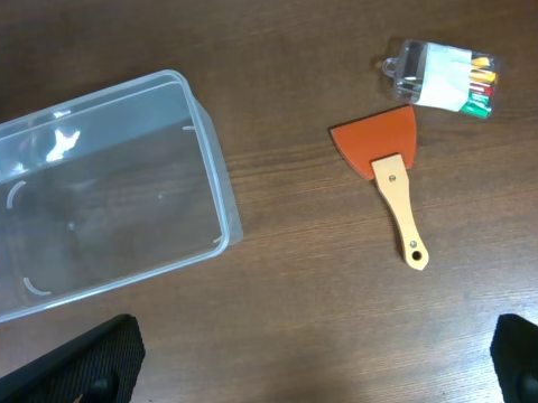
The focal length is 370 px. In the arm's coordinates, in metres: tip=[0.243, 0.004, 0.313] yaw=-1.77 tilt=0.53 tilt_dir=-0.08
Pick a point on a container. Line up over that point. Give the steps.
Container: pixel (443, 74)
Spot straight below the gripper: (332, 259)
Error right in the picture ≈ 0.121 m
Error up in the picture ≈ 0.202 m
Picture right, in the arm's axes = (cos(yaw), sin(yaw)) = (cos(-1.77), sin(-1.77)) = (-0.198, -0.980)
Picture up, in the arm's axes = (-sin(yaw), cos(yaw)) = (0.980, -0.198)
Move = error right × picture right + error up × picture up = 0.121 × (-0.198, -0.980) + 0.202 × (0.980, -0.198) = (0.174, -0.159) m
Goal = tip + move = (0.243, 0.004) + (0.174, -0.159) = (0.417, -0.155) m
Distance to move = √(0.174² + (-0.159)²) = 0.236 m
Lined up already (within 0.02 m)? 0.236 ≥ 0.02, so no
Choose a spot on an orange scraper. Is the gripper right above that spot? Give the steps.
Orange scraper: pixel (376, 140)
Spot straight below the gripper: (332, 259)
Error right in the picture ≈ 0.051 m
Error up in the picture ≈ 0.137 m
Picture right, in the arm's axes = (cos(yaw), sin(yaw)) = (cos(-1.77), sin(-1.77)) = (-0.198, -0.980)
Picture up, in the arm's axes = (-sin(yaw), cos(yaw)) = (0.980, -0.198)
Move = error right × picture right + error up × picture up = 0.051 × (-0.198, -0.980) + 0.137 × (0.980, -0.198) = (0.124, -0.077) m
Goal = tip + move = (0.243, 0.004) + (0.124, -0.077) = (0.367, -0.073) m
Distance to move = √(0.124² + (-0.077)²) = 0.146 m
Lined up (within 0.02 m)? 0.146 ≥ 0.02, so no
